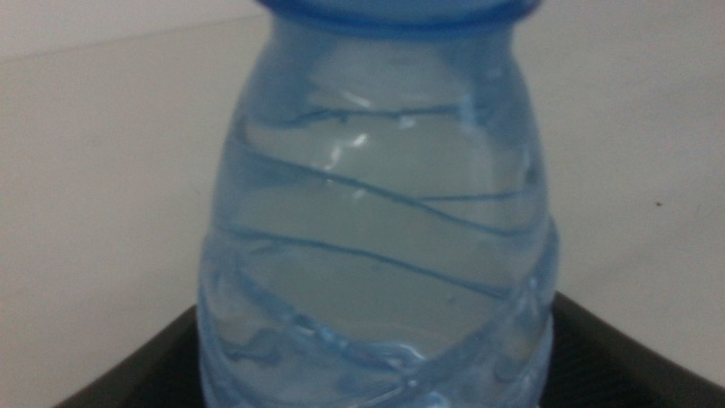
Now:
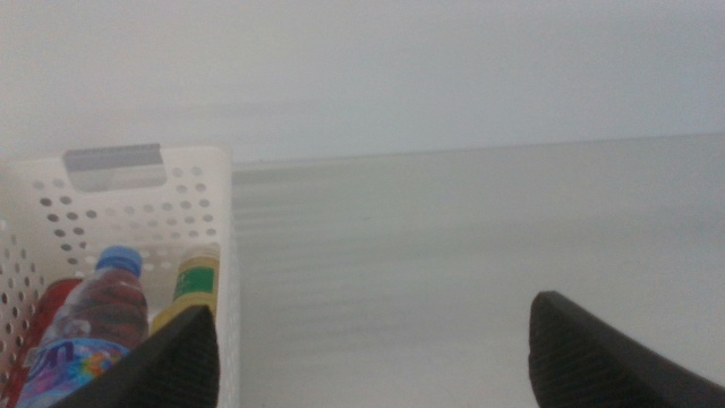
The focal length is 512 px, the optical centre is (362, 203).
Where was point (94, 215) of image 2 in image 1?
out of view
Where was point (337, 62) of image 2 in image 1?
out of view
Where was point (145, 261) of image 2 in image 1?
out of view
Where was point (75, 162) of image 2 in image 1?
out of view
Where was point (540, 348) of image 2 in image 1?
on the gripper
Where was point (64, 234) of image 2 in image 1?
out of view
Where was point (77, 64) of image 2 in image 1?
out of view
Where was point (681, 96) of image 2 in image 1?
out of view
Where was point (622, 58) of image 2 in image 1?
out of view
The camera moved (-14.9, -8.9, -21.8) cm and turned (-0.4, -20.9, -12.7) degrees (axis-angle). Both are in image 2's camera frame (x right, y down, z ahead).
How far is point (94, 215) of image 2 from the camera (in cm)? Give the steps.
In image 1: out of view, so can't triangulate
Estimated depth: about 43.6 cm
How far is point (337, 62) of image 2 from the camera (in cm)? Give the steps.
In image 1: out of view, so can't triangulate
Estimated depth: about 58.2 cm
